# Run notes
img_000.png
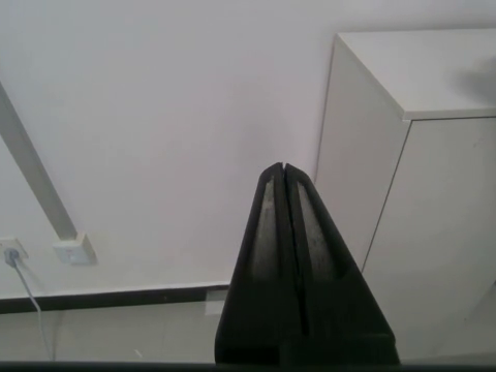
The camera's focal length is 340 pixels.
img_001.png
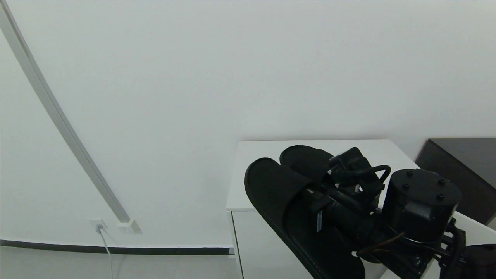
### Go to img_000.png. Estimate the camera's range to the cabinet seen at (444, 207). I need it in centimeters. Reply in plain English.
That's 38.8 cm.

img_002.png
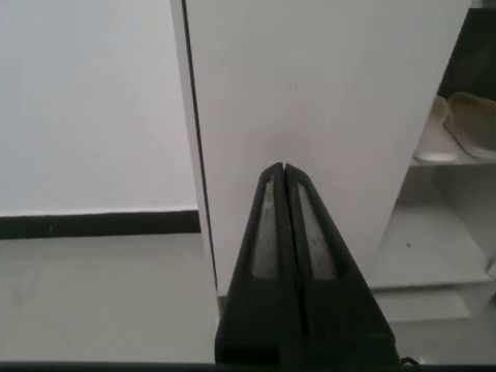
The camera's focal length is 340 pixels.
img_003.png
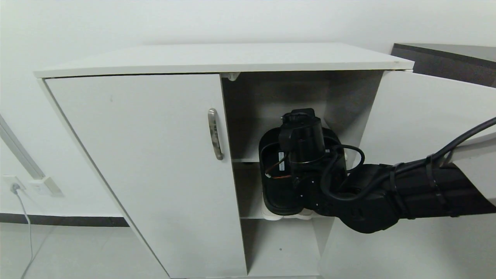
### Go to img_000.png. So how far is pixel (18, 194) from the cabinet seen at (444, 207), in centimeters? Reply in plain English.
Straight line: 74.8 cm.

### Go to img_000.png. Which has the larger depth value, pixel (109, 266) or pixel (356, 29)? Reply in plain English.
Pixel (109, 266) is more distant.

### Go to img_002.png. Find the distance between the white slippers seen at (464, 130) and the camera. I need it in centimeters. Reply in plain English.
48.1 cm or so.

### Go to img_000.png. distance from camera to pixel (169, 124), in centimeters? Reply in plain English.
Around 60.0 cm.

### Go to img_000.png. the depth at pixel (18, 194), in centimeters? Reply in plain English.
That's 68.3 cm.

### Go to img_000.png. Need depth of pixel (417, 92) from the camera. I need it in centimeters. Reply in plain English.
Looks like 33.7 cm.

